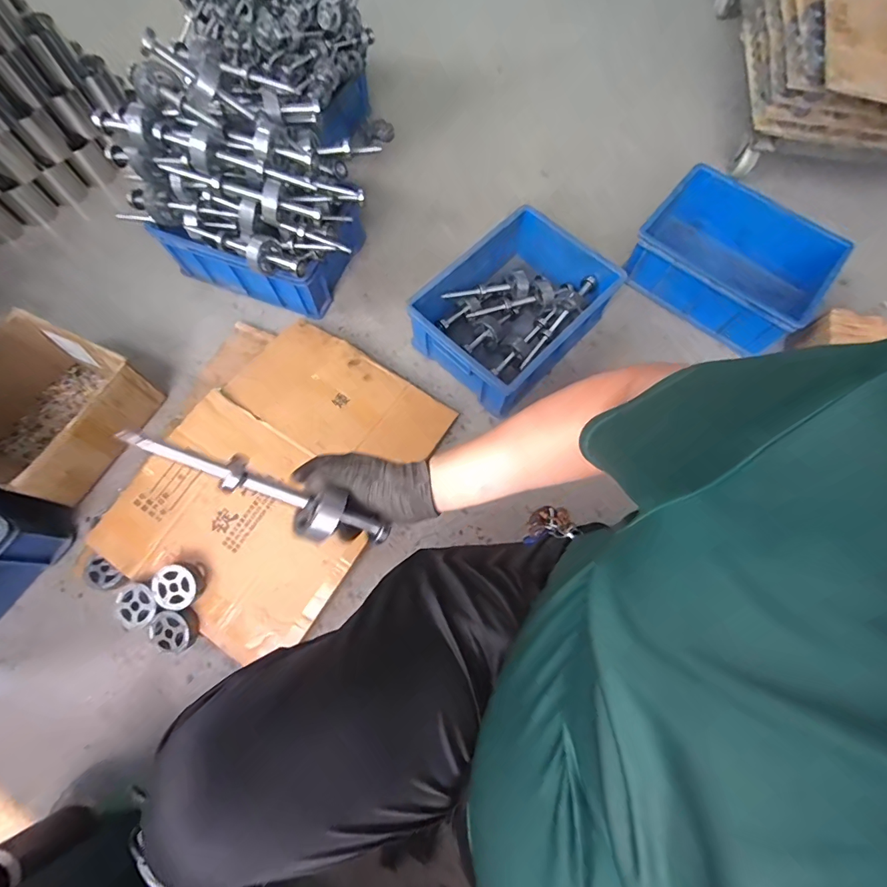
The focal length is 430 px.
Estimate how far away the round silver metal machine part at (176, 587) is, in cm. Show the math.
Edges: (150, 587), (202, 587)
Actual span ≈ 9.4 cm
Span in pixels = 202 − 150 = 52 px
Depth = focal length × actual span ÷ span in pixels = 430 × 9.4 ÷ 52 = 77.7 cm
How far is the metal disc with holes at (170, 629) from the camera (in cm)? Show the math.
Edges: (148, 632), (198, 632)
Actual span ≈ 8.7 cm
Span in pixels = 198 − 148 = 50 px
Depth = focal length × actual span ÷ span in pixels = 430 × 8.7 ÷ 50 = 74.8 cm
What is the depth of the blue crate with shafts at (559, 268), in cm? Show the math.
Edges: (575, 237), (444, 369)
Actual span ≈ 42.0 cm
Span in pixels = √((575 − 444)² + (369 − 237)²) = 186 px
Depth = focal length × actual span ÷ span in pixels = 430 × 42.0 ÷ 186 = 97.1 cm
